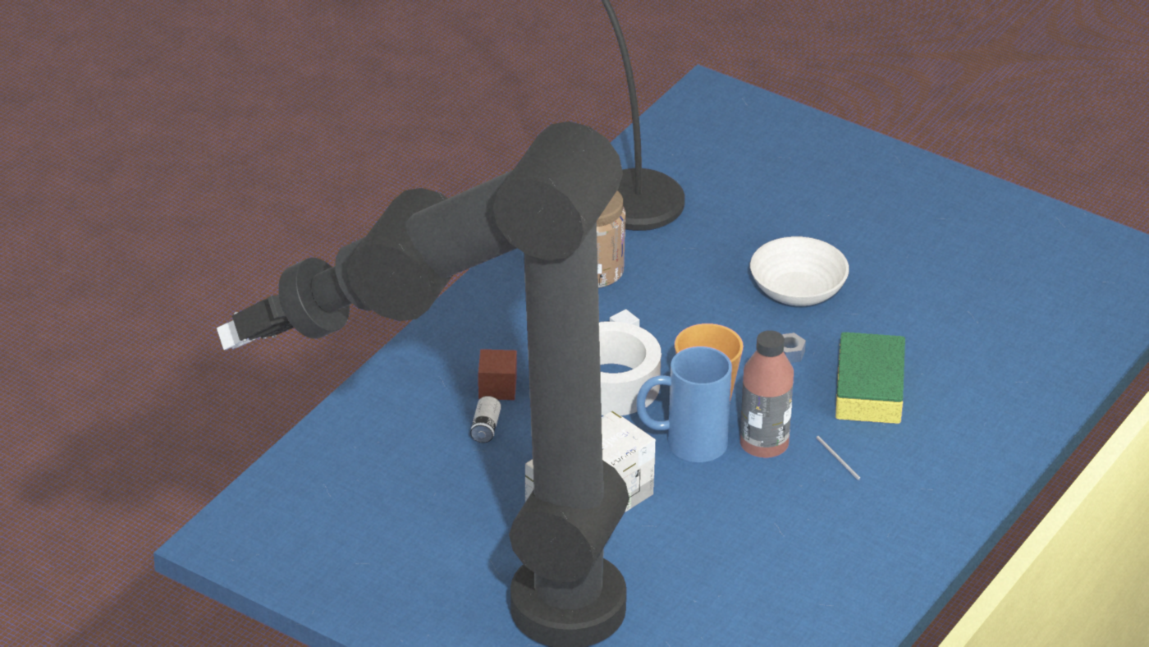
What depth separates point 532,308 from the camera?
3.373m

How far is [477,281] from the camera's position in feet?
13.381

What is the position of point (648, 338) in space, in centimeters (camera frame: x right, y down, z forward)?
(8.4, 1.7, 392.3)

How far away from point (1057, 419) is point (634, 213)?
588mm

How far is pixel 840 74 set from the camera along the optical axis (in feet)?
19.183

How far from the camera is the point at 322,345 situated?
207.51 inches

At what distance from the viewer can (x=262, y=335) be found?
140.27 inches

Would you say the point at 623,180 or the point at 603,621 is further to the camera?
the point at 623,180

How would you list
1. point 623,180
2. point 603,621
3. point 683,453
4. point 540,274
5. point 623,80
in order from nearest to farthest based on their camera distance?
1. point 540,274
2. point 603,621
3. point 683,453
4. point 623,180
5. point 623,80

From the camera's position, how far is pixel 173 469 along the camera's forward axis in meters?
5.046

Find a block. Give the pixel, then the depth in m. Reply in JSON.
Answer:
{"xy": [497, 373], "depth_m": 3.886}

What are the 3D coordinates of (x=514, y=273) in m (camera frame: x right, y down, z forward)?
(-0.071, -0.058, 4.090)

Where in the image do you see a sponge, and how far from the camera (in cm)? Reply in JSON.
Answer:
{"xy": [871, 378], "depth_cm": 389.1}

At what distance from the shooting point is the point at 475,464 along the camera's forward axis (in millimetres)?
3825

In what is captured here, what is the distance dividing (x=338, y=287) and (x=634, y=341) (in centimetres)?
53.9

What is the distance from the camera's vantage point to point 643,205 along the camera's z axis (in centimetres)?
416.7

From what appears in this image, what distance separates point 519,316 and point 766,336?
373 mm

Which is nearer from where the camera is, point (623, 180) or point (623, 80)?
point (623, 180)

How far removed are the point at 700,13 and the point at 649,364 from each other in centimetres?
217.8
